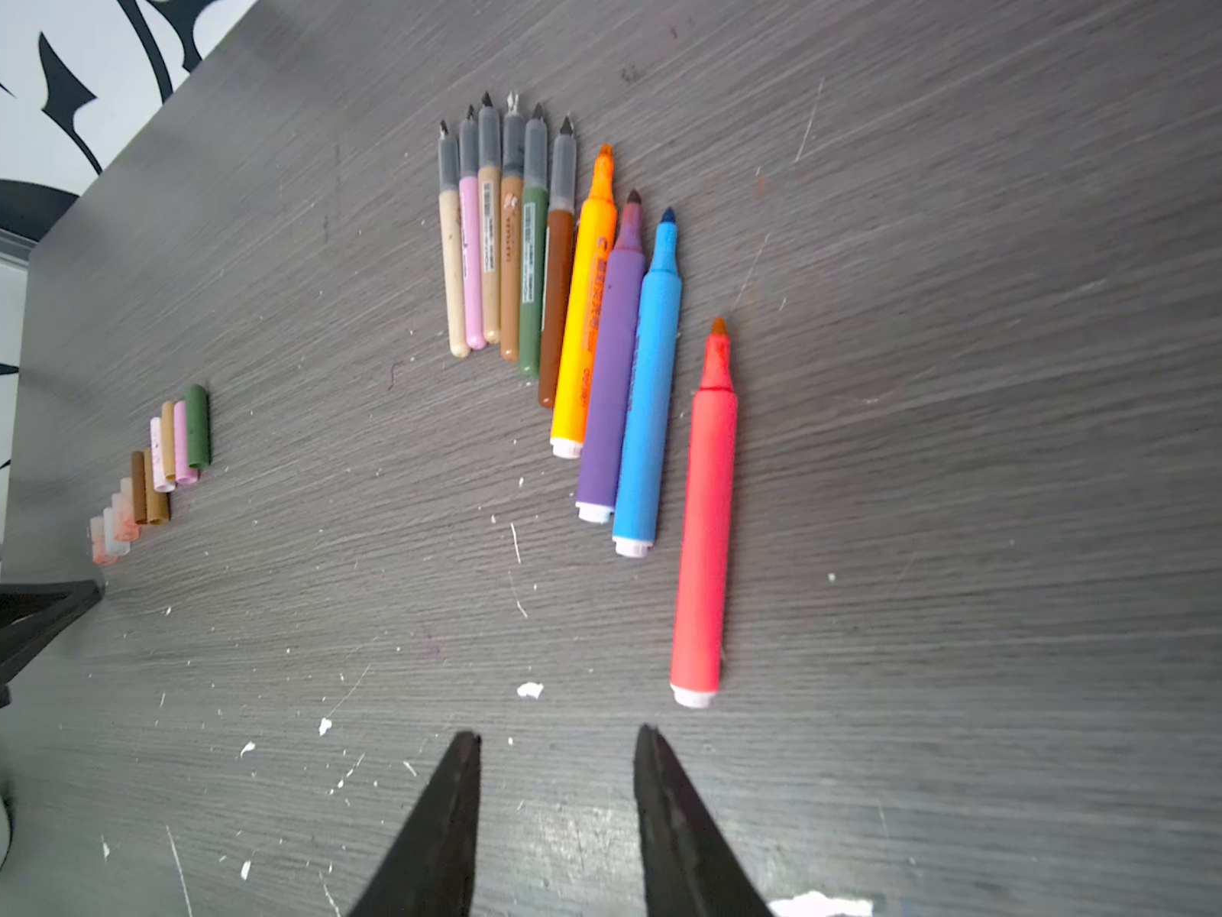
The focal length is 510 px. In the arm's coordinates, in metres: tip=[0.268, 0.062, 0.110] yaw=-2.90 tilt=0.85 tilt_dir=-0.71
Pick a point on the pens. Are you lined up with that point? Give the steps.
Pens: pixel (575, 318)
Where the gripper would land if lowered straight down: (709, 672)
Offset right in the picture ≈ -0.044 m
Offset up in the picture ≈ 0.124 m
Picture right, in the arm's axes = (cos(yaw), sin(yaw)) = (cos(-2.90), sin(-2.90)) = (-0.971, -0.239)
Picture up, in the arm's axes = (-sin(yaw), cos(yaw)) = (0.239, -0.971)
Move = offset right * picture right + offset up * picture up = -0.044 * (-0.971, -0.239) + 0.124 * (0.239, -0.971) = (0.072, -0.110) m
New position = tip + move = (0.268, 0.062) + (0.072, -0.110) = (0.340, -0.048) m
Length of the move = sqrt(0.072^2 + (-0.110)^2) = 0.131 m
Lined up (within 0.02 m)? 0.131 >= 0.02, so no
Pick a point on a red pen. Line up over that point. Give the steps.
Red pen: pixel (705, 516)
Where the gripper would land if lowered straight down: (709, 672)
Offset right in the picture ≈ 0.002 m
Offset up in the picture ≈ 0.047 m
Picture right, in the arm's axes = (cos(yaw), sin(yaw)) = (cos(-2.90), sin(-2.90)) = (-0.971, -0.239)
Picture up, in the arm's axes = (-sin(yaw), cos(yaw)) = (0.239, -0.971)
Move = offset right * picture right + offset up * picture up = 0.002 * (-0.971, -0.239) + 0.047 * (0.239, -0.971) = (0.009, -0.046) m
New position = tip + move = (0.268, 0.062) + (0.009, -0.046) = (0.277, 0.016) m
Length of the move = sqrt(0.009^2 + (-0.046)^2) = 0.047 m
Lined up to begin with (within 0.02 m)? 0.047 >= 0.02, so no
